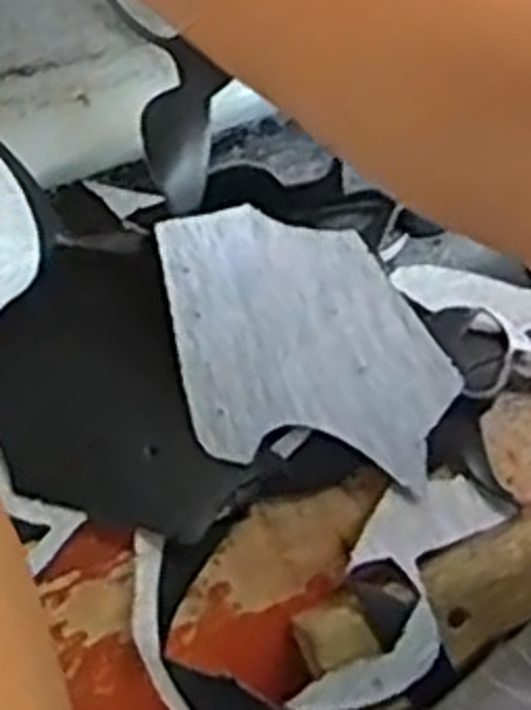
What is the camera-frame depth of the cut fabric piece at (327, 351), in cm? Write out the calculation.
Edge pixels: (181, 380), (463, 380)
Actual size parallel to the image plane ≈ 11.5 cm
Apparent size = 463 − 181 = 282 px
Focal length ≈ 1160 px
Distance = focal length × actual size ÷ apparent size = 1160 × 11.5 ÷ 282 = 47.3 cm
